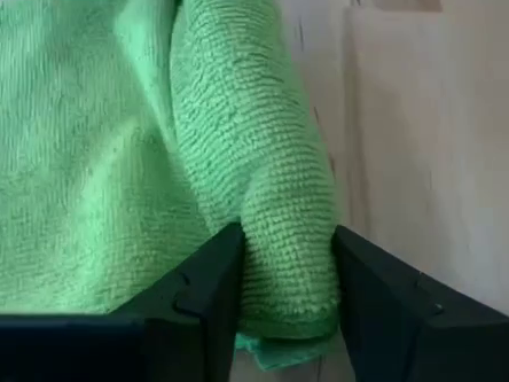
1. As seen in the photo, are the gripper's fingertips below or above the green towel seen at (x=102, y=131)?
The gripper's fingertips appear below the green towel seen at (x=102, y=131) in the photo.
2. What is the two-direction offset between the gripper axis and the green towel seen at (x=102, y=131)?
About 6.8 centimeters to the left and 2.5 centimeters up.
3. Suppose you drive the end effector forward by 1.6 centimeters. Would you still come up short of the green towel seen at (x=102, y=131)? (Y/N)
Y
